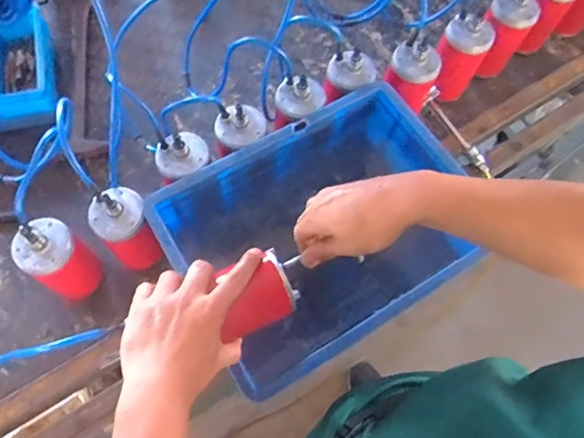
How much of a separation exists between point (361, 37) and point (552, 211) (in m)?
0.61

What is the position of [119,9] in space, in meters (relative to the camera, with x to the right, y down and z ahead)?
(-0.355, -0.430, 0.938)

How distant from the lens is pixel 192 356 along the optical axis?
1.419 feet

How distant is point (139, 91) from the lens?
0.82 meters

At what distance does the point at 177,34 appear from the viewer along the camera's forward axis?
906mm

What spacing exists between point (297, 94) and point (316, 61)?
8.78 inches

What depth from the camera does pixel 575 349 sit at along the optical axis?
4.357 feet

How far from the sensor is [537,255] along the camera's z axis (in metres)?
0.43

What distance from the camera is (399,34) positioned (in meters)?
0.90

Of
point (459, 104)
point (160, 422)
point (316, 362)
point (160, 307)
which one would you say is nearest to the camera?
point (160, 422)

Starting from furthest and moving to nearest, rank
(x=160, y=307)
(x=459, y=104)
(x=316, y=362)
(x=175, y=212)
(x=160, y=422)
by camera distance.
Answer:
1. (x=459, y=104)
2. (x=175, y=212)
3. (x=316, y=362)
4. (x=160, y=307)
5. (x=160, y=422)

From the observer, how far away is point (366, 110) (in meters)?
0.69

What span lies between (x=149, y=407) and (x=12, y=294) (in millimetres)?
427

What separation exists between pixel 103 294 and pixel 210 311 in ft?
1.02

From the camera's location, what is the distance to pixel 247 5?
92.2cm

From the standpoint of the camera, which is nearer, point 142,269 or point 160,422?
point 160,422

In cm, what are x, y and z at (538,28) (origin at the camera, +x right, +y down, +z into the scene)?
(44.8, -34.6, 86.3)

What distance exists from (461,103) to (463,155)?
0.388ft

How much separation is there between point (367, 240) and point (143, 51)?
2.075ft

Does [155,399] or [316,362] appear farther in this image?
[316,362]

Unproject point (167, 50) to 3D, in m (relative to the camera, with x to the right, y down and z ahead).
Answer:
(-0.241, -0.326, 0.885)

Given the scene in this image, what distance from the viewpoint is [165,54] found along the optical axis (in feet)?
2.89
